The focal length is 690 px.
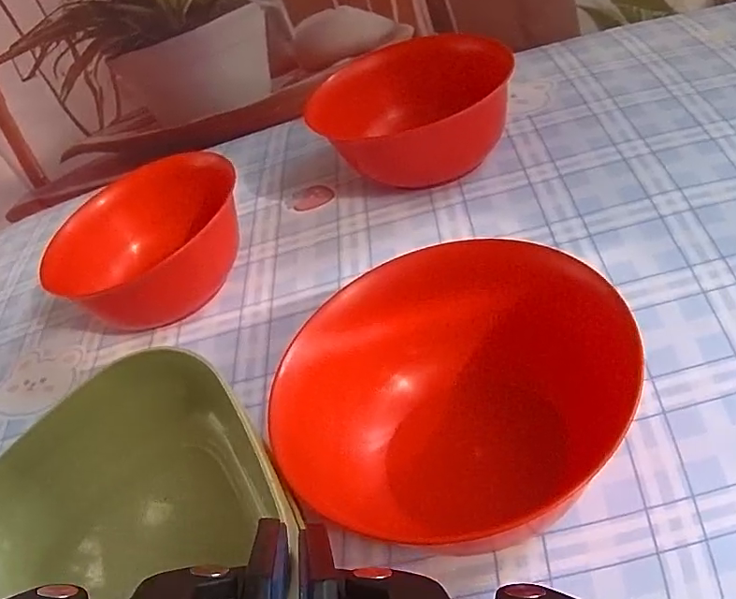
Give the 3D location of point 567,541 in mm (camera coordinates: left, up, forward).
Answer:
(-66, -76, 210)

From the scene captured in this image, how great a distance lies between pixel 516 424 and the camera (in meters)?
0.24

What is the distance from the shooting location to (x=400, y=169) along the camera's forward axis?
1.152 feet

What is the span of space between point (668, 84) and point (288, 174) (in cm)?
24.4

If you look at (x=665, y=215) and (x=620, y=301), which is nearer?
(x=620, y=301)

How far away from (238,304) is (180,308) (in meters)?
0.03

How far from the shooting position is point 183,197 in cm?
39.7

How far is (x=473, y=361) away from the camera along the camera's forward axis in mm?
261

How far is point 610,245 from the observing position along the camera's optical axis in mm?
301

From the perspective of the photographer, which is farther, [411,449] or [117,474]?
[411,449]

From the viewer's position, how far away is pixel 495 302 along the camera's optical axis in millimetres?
254

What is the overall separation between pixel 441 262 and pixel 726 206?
151 millimetres

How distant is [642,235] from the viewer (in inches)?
11.78

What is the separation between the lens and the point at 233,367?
1.051ft

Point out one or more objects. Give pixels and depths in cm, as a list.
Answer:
- large red bowl [453, 387]: 26.1 cm
- green plate [115, 471]: 20.3 cm

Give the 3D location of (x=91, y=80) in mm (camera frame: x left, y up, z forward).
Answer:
(242, 202, 574)

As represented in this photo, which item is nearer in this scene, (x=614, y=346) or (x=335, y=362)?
(x=614, y=346)

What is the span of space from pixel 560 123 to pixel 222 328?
8.70 inches
